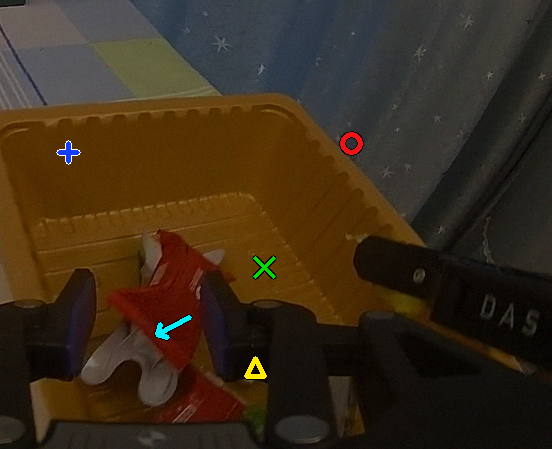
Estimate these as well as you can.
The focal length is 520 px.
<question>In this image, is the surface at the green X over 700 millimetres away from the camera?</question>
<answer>No</answer>
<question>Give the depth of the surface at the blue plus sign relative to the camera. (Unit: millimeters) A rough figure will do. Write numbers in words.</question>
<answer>Two hundred seventy millimetres</answer>
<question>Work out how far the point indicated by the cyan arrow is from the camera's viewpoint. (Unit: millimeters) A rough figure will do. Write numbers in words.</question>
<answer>Two hundred twenty millimetres</answer>
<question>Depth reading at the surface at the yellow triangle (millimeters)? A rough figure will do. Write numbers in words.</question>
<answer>One hundred three millimetres</answer>
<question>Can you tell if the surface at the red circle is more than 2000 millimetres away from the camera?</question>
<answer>No</answer>
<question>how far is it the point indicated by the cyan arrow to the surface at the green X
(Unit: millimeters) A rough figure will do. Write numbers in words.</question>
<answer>One hundred nineteen millimetres</answer>
